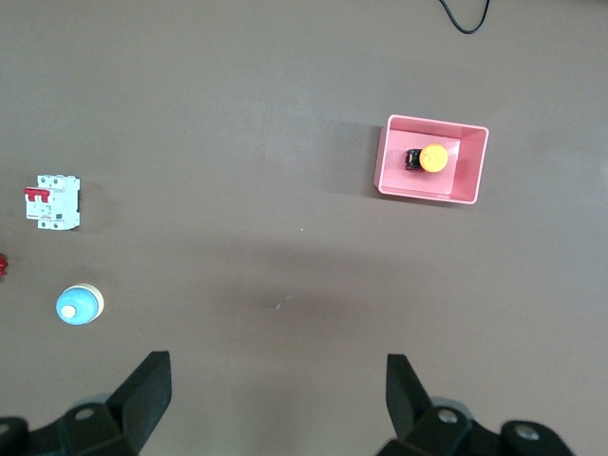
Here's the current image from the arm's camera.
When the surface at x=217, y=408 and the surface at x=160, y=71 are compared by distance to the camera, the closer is the surface at x=160, y=71.
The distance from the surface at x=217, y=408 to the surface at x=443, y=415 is 61.7 cm.
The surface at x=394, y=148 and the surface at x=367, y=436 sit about 50.3 cm from each other.
